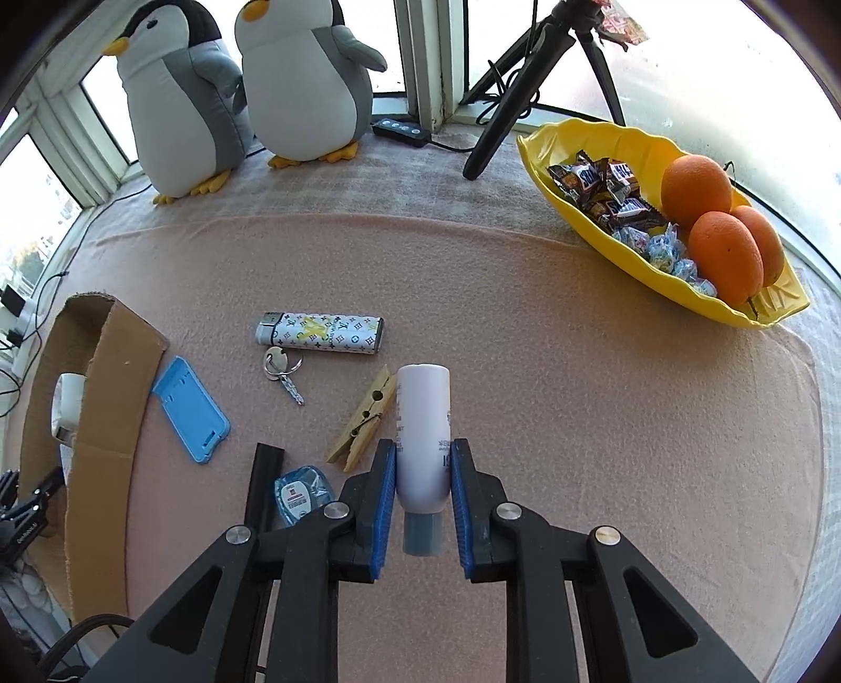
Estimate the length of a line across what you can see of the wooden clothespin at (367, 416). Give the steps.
True size: about 4.9 cm
Opposite edges: (343, 455), (394, 375)
Size in the image = sqrt((394 - 343)^2 + (455 - 375)^2) = 95 px
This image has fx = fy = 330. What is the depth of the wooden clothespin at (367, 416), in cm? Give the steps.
Depth = focal length * true size / size in the image = 330 * 4.9 / 95 = 17.0 cm
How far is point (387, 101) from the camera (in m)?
0.289
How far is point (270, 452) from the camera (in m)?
0.154
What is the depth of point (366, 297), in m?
0.201
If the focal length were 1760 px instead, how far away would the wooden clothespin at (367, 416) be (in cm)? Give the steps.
Depth = focal length * true size / size in the image = 1760 * 4.9 / 95 = 90.8 cm
